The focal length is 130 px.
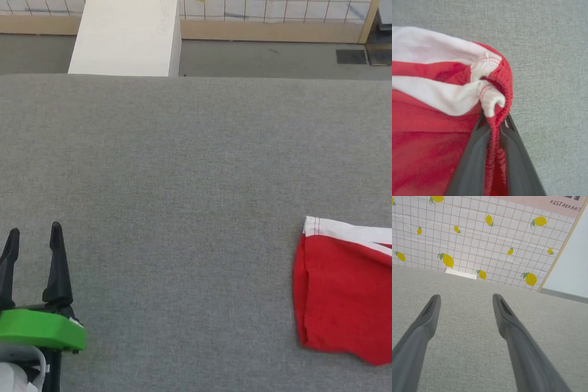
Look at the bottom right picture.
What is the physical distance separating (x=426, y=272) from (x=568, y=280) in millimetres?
1050

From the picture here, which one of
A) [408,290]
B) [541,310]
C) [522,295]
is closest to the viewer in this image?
[408,290]

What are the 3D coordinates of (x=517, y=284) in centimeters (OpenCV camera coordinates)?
(17.2, -6.6, 92.1)

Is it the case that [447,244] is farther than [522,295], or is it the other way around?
[447,244]

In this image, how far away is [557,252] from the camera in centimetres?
82.7

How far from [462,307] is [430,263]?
0.65m

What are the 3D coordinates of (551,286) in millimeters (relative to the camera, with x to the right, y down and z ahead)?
(455, -61, 1125)

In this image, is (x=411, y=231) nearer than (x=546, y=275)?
Yes

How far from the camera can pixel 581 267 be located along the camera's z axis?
1.05m

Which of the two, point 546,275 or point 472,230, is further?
point 546,275

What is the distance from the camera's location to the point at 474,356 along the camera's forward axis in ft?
0.67

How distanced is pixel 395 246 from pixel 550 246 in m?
0.92

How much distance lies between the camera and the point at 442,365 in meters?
0.18

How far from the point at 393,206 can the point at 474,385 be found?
89.1cm

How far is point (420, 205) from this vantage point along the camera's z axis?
0.63 meters

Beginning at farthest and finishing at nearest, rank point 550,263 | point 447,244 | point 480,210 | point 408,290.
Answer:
point 550,263
point 447,244
point 480,210
point 408,290

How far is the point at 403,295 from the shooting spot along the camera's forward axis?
26.4cm

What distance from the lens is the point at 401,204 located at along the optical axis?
617 mm

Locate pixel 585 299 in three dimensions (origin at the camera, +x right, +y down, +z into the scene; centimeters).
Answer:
(74.5, 4.0, 120.8)

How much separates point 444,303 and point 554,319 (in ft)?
0.86

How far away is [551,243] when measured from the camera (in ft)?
2.62

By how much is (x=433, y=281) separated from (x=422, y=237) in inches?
21.23

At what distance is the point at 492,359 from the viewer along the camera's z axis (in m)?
0.21
